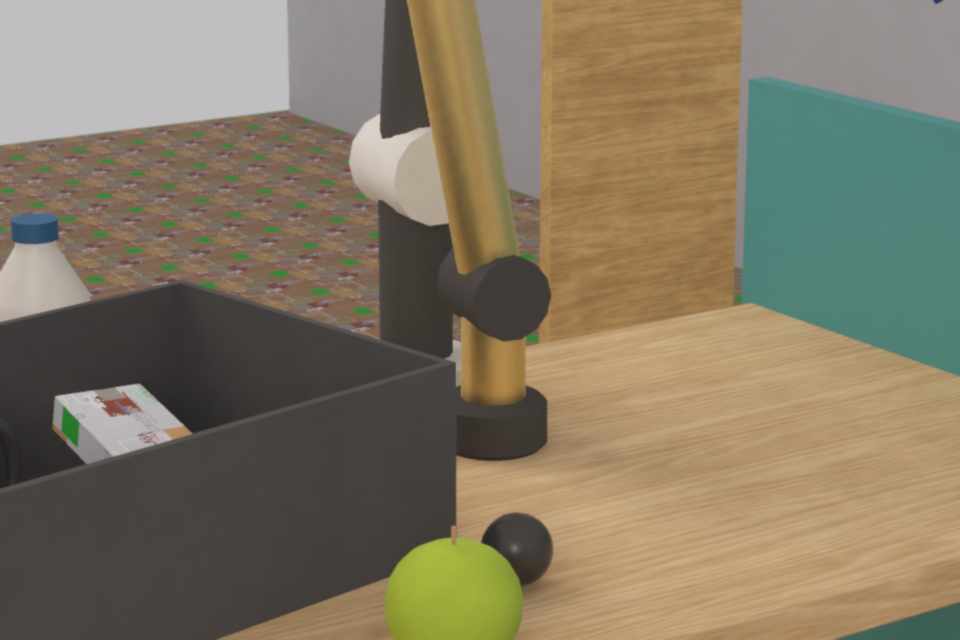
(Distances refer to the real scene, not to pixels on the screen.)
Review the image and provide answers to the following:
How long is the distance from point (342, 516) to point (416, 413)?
0.076 m

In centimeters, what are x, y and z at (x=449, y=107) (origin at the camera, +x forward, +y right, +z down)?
(156.5, -2.0, -13.6)

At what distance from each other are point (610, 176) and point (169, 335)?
2502mm

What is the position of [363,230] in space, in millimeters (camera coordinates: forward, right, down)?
(5424, -259, -199)

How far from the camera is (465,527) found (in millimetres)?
1511

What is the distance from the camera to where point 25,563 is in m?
1.242

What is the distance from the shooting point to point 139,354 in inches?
62.75

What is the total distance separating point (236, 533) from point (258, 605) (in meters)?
0.049

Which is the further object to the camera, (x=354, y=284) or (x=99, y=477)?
(x=354, y=284)

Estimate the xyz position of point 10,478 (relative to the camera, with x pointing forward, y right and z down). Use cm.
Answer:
(144.4, -27.8, 9.4)

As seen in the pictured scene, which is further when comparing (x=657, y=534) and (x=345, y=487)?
(x=657, y=534)

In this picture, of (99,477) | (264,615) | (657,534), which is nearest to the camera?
(99,477)

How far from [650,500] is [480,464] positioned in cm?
12.8

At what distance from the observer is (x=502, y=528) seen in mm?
1404

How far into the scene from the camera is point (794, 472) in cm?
160.9

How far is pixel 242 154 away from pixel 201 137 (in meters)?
0.243

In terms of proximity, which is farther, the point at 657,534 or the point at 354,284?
the point at 354,284

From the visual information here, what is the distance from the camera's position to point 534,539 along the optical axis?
1.400 meters

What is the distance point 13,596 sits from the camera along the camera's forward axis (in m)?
1.241

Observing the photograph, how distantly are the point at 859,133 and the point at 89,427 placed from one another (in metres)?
0.712

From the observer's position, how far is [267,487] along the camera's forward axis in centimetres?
135.0

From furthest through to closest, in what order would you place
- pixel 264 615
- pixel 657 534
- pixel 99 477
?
pixel 657 534 → pixel 264 615 → pixel 99 477

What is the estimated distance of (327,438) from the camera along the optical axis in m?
1.375
